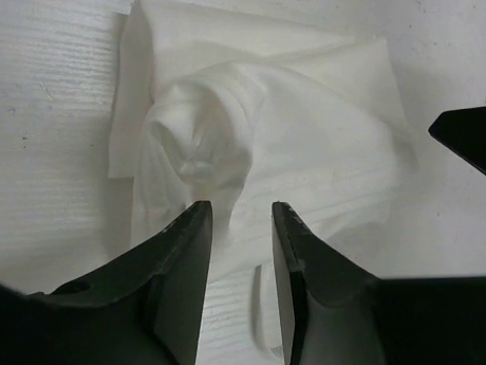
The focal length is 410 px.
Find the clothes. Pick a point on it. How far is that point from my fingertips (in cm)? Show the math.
Where the fingertips would meet: at (239, 211), depth ≈ 14.9 cm
Clothes: at (272, 128), depth ≈ 17.7 cm
Forward = object depth - fingertip depth = 17.7 - 14.9 = 2.8 cm
Right of the fingertips ≈ 1.3 cm
Down from the fingertips ≈ -3.2 cm
Total distance = sqrt(forward^2 + right^2 + down^2) = sqrt(2.8^2 + 1.3^2 + (-3.2)^2) = 4.4 cm
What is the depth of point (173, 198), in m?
0.16
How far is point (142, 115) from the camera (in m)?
0.18
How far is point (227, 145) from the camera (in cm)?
15.7
